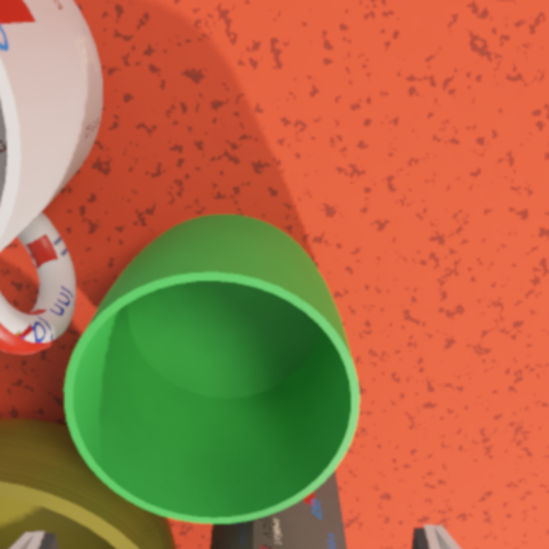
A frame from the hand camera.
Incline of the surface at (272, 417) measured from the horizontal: 85 deg
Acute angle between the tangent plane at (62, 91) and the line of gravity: 1 deg
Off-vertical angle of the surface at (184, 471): 1 deg
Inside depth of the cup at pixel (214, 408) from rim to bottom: 6 centimetres
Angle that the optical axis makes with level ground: 68 deg
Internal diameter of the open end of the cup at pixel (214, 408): 7 centimetres
